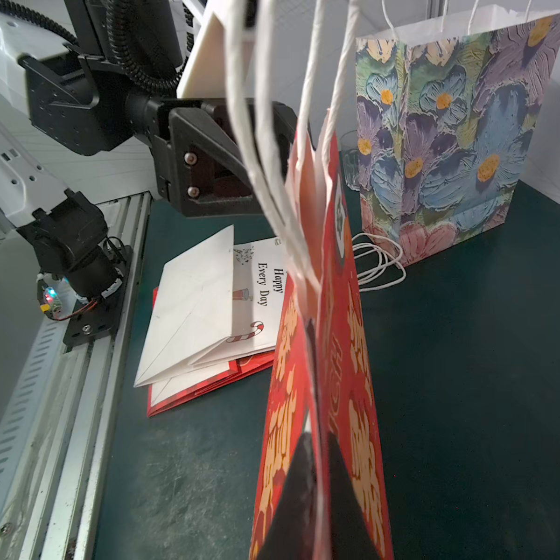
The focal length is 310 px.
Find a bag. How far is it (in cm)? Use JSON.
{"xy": [449, 86], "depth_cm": 34.0}
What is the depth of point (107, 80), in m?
0.217
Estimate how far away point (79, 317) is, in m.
0.466
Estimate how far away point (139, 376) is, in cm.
38.3
